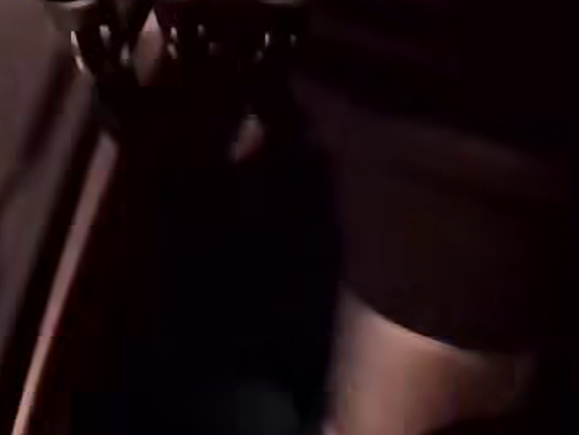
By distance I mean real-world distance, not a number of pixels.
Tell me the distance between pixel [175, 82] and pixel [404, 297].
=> Around 6 centimetres.
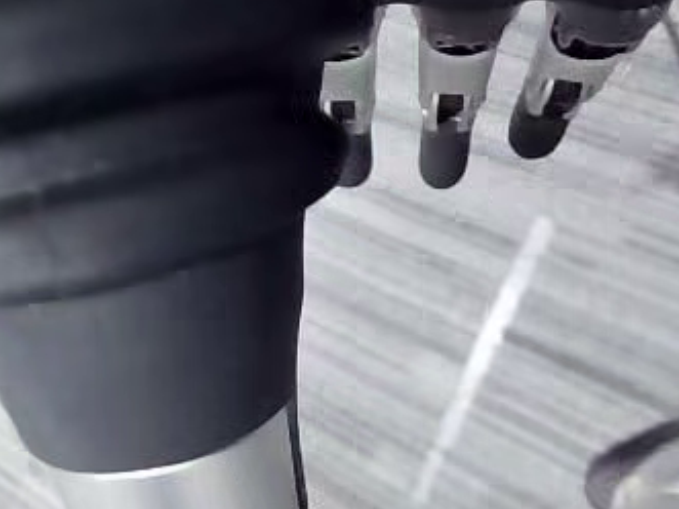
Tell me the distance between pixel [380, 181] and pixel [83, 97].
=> Around 62 centimetres.
